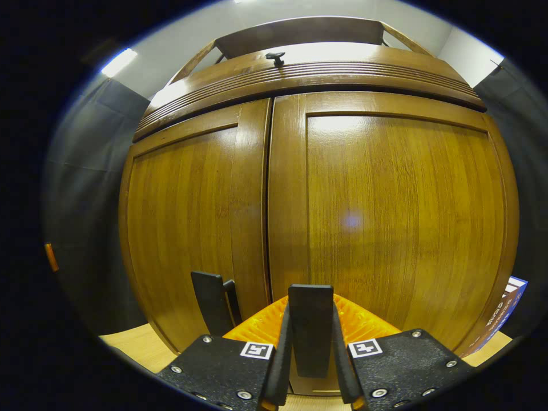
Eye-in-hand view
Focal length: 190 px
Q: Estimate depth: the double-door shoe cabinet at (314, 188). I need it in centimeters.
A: Its depth is about 15.3 cm.
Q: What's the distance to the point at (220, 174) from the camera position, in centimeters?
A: Roughly 18.7 cm.
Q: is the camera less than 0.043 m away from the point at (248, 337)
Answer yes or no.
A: no
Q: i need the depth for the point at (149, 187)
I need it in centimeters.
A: It's about 22.5 cm away.
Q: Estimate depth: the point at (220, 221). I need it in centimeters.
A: Somewhere near 18.4 cm.
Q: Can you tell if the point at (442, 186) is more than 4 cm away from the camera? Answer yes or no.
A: yes
